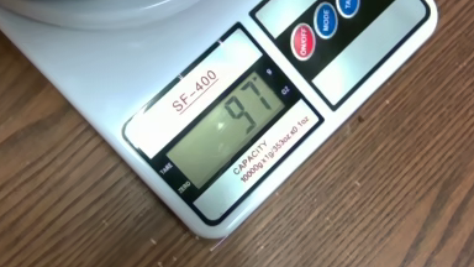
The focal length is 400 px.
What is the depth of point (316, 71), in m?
0.173
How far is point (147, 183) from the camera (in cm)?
16.2
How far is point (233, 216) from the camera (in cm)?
16.7
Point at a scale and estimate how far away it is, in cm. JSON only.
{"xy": [214, 64], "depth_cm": 16.6}
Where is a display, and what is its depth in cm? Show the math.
Pixel: (241, 114)
Endpoints: (182, 171), (269, 87)
Size in pixels = sqrt((269 - 182)**2 + (171 - 87)**2) = 121 px
Physical size ~ 5.1 cm
Depth = focal length * physical size / size in pixels = 400 * 5.1 / 121 = 16.9 cm
